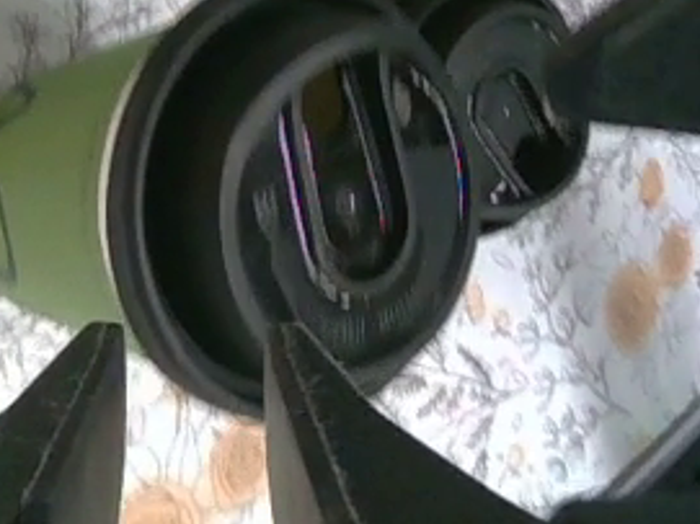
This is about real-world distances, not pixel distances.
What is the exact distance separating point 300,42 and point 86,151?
45mm

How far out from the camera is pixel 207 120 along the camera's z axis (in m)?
0.191

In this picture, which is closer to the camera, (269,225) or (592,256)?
(269,225)

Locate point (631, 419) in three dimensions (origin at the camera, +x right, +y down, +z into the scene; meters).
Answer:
(0.122, 0.068, 0.512)

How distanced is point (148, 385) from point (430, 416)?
5.01 inches

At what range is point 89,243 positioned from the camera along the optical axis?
20.2 cm

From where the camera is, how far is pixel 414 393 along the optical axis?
1.349 ft

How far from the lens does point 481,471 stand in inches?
17.36

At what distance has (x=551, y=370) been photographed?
0.468m

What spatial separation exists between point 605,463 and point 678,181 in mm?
134

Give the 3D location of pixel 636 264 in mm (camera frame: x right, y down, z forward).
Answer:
(124, 0, 509)

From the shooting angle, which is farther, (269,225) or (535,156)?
(535,156)

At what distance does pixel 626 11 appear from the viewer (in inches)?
8.47

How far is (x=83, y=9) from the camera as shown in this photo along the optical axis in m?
0.304

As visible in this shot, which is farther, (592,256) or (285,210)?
(592,256)

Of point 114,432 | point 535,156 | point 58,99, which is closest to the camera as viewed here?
point 114,432

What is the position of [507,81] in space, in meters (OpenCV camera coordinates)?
(0.050, -0.059, 0.366)

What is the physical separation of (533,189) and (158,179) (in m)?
0.209

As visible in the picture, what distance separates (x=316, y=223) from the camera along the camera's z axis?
0.687 ft

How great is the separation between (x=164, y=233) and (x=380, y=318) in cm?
5.4

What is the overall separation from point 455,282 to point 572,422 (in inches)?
10.12

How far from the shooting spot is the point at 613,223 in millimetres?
495

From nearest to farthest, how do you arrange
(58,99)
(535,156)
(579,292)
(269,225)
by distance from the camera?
(269,225) < (58,99) < (535,156) < (579,292)
